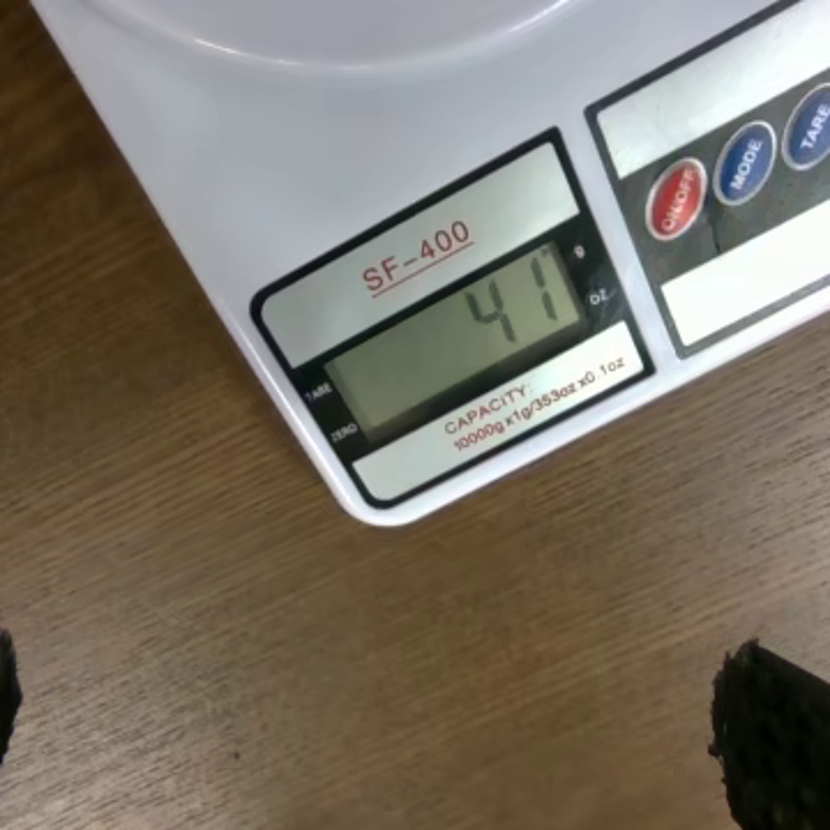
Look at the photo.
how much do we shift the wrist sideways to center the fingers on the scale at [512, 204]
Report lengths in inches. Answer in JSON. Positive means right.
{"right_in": 1.0}
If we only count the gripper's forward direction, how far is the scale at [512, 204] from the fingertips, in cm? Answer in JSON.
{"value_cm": 7.7}
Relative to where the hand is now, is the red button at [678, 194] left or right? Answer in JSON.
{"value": "right"}
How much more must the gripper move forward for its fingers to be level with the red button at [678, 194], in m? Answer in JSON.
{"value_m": 0.080}
